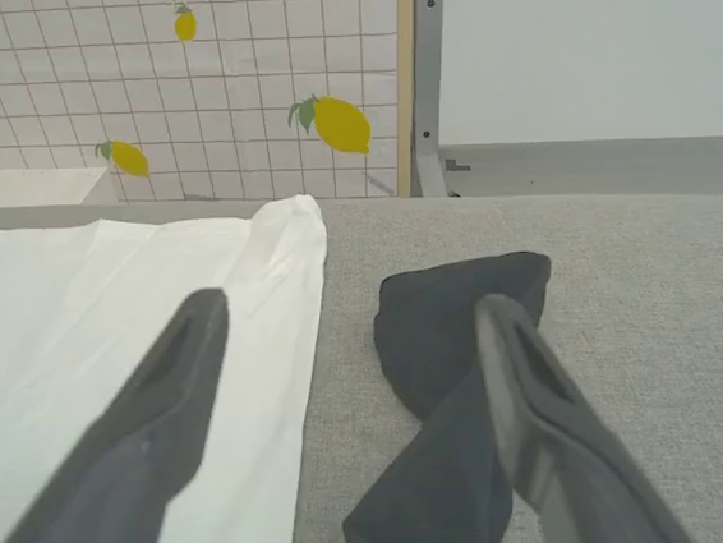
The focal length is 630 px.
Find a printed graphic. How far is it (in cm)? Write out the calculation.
Pixel: (342, 124)
Endpoints: (300, 102), (369, 142)
Apparent size = sqrt((369 - 300)**2 + (142 - 102)**2) = 80 px
True size ~ 10.9 cm
Depth = focal length * true size / apparent size = 630 * 10.9 / 80 = 85.8 cm
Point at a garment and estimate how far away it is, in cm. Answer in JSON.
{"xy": [427, 360], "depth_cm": 27.4}
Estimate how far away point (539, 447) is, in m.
0.082
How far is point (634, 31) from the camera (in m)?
0.926
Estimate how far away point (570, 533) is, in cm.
7.3
